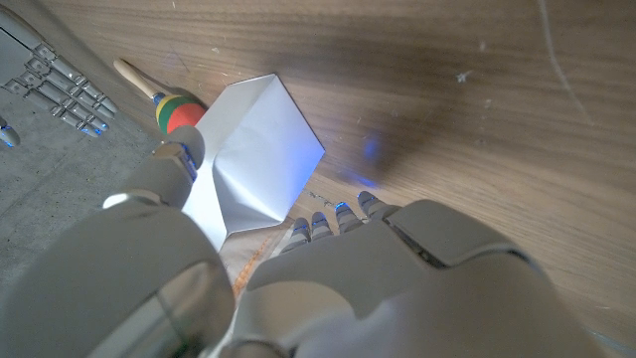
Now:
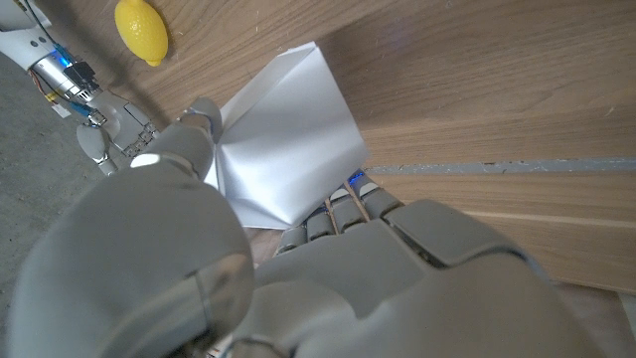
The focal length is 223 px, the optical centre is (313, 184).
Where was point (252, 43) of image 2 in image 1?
[172, 20]
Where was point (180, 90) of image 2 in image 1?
[82, 20]
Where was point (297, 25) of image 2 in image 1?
[238, 35]
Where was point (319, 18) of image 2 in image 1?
[272, 45]
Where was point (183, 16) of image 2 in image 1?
out of view
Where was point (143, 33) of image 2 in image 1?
out of view
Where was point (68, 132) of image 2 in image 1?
out of view
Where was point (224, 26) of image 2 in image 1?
out of view
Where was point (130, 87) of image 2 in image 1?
out of view
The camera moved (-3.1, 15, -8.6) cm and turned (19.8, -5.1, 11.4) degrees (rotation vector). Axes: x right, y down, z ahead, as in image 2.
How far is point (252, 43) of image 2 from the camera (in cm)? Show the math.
In image 1: (172, 20)
Lens distortion: small, but non-square pixels can throw off triangulation
Depth ≈ 31.0 cm
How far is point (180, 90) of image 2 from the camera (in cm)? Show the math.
In image 1: (82, 20)
Lens distortion: small, but non-square pixels can throw off triangulation
Depth ≈ 44.9 cm
